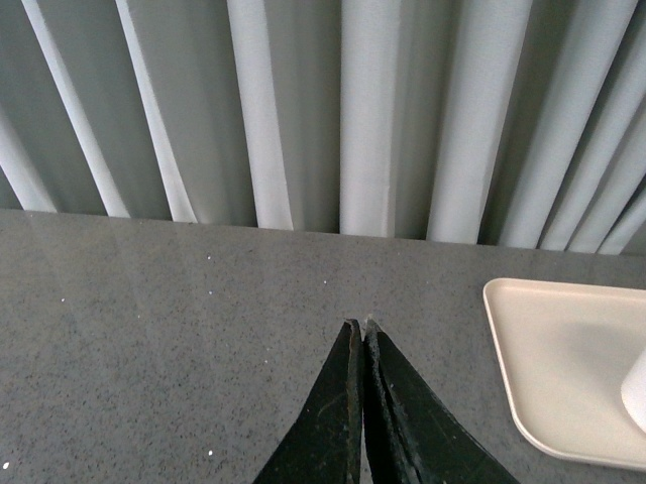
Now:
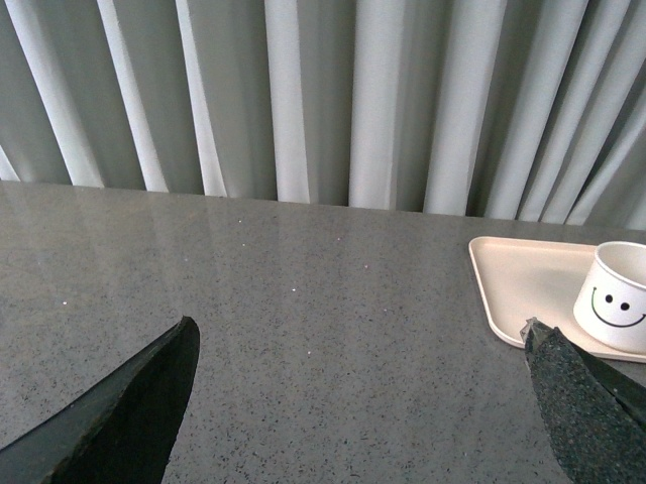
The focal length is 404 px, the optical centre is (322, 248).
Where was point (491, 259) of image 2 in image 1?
[510, 309]
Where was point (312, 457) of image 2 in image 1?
out of view
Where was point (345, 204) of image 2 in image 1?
[336, 230]
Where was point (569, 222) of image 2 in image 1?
[603, 251]
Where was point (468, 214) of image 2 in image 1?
[481, 242]
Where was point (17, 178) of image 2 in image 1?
out of view
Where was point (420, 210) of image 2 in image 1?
[423, 237]
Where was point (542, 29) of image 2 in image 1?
[580, 21]
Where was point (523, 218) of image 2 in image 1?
[546, 246]
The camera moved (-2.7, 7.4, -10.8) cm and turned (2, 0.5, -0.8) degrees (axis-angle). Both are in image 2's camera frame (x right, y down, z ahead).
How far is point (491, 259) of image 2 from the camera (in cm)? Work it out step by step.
Same point in image 1: (510, 309)
Lens distortion: small
Without the rotation = (510, 309) rotated by (-2, -0.5, 0.8) degrees = (506, 326)
Parallax in y = 326 − 259 = 67 px
Pixels from centre = 326 − 248 = 78 px
Depth = (focal length × move down − pixels from centre × move ahead) ÷ parallax = (404 × 7.4 − 78 × (-10.8)) ÷ 67 = (2989.6 − (-842.4)) ÷ 67 = 3832 ÷ 67 = 57.2 cm
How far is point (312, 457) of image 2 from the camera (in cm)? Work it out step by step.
Same point in image 1: out of view, so can't triangulate
Depth ≈ 31.9 cm
